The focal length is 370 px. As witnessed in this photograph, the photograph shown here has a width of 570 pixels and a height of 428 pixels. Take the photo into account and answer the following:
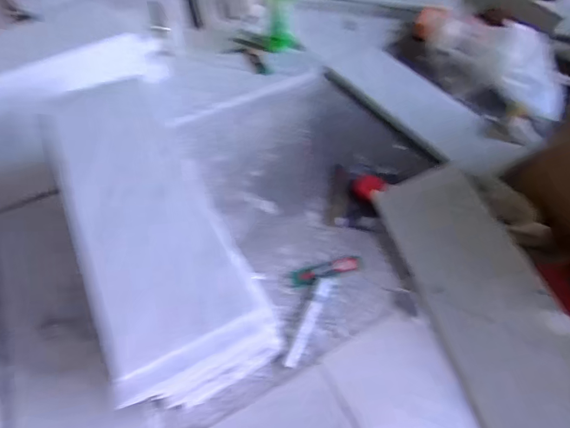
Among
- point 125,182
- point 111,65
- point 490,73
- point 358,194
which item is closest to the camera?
point 125,182

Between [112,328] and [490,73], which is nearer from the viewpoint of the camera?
[112,328]

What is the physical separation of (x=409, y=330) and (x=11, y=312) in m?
0.58

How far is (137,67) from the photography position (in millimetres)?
818

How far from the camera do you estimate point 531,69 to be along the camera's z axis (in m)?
0.85

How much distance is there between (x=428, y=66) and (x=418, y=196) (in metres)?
0.47

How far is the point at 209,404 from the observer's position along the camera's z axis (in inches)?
19.07

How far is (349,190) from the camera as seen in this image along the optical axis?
696 mm

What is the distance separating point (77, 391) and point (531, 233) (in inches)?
28.88

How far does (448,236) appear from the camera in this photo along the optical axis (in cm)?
59.3

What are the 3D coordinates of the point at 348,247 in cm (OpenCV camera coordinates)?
(10.7, 5.6, 63.1)

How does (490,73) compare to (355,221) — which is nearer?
(355,221)

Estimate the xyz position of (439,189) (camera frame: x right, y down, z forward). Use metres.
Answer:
(0.269, -0.042, 0.647)

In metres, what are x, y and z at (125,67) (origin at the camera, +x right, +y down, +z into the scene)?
(-0.346, -0.319, 0.814)

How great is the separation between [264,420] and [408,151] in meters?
0.56

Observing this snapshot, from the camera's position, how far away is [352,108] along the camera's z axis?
850mm

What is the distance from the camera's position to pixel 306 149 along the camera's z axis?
30.47 inches

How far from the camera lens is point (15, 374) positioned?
501 mm

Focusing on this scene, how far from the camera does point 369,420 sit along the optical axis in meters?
0.48

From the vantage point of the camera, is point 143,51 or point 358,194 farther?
point 143,51

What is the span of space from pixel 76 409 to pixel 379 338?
43.2 cm

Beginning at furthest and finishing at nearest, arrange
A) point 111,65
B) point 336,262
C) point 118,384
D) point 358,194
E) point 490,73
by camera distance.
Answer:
point 490,73, point 111,65, point 358,194, point 336,262, point 118,384

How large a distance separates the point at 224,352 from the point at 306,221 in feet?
1.03
